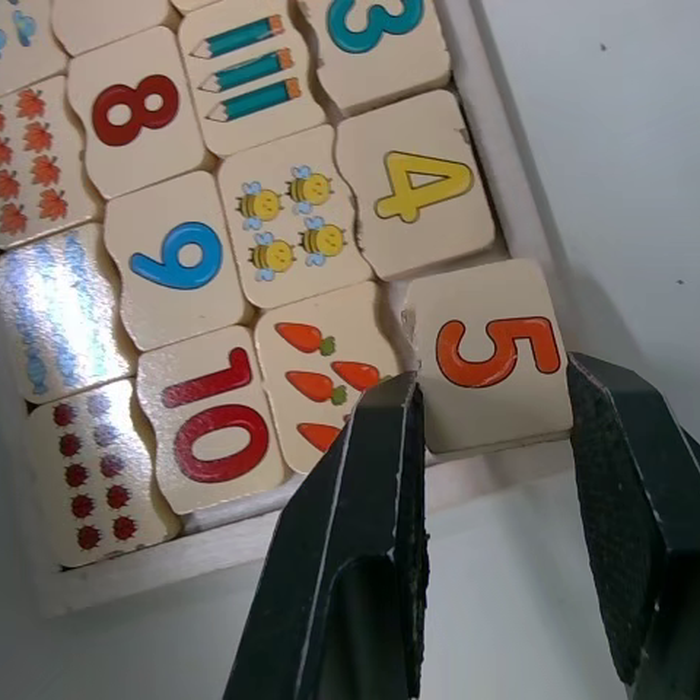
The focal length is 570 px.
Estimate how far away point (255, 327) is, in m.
0.121
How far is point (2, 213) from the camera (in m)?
0.131
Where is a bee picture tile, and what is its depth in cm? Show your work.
Location: (285, 193)
Endpoints: (270, 143), (311, 295)
Size in pixels = √((311 − 270)² + (295 − 143)²) = 157 px
Physical size ≈ 3.5 cm
Depth = focal length × physical size / size in pixels = 570 × 3.5 / 157 = 12.7 cm
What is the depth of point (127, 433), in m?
0.123
